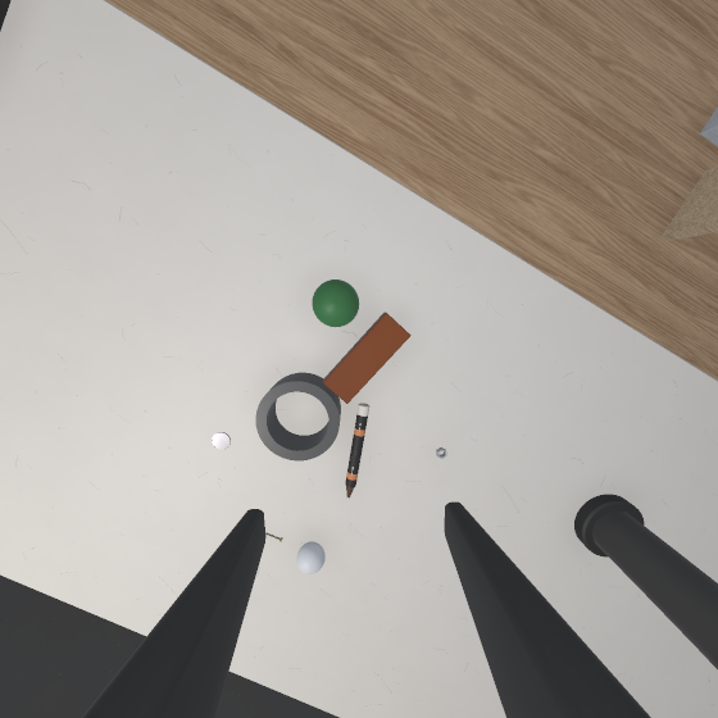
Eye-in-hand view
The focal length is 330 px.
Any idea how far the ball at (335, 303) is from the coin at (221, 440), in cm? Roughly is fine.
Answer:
About 25 cm.
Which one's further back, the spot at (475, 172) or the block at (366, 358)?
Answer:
The spot at (475, 172).
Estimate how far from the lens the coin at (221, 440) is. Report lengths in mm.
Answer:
About 456 mm.
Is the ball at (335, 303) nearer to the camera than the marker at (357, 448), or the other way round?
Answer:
The ball.
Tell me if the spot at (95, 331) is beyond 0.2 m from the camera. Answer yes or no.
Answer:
Yes.
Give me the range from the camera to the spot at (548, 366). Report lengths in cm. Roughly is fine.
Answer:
About 45 cm.
